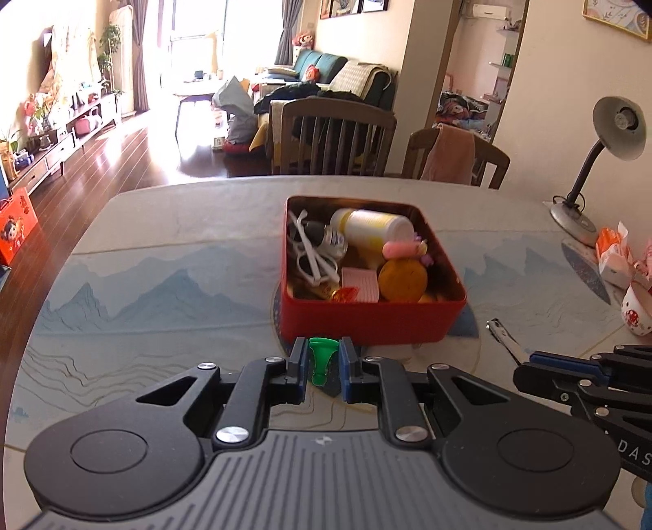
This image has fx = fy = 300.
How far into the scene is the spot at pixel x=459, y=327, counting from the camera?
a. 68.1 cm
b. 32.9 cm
b

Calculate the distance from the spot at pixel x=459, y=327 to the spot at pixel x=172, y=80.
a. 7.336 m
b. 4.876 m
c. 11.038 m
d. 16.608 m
b

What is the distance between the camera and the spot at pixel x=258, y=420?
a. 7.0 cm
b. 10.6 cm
a

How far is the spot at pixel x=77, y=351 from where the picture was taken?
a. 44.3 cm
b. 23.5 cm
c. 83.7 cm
b

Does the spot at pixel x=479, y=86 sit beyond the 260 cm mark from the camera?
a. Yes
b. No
a

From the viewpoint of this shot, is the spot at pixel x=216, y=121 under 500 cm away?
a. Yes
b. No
a

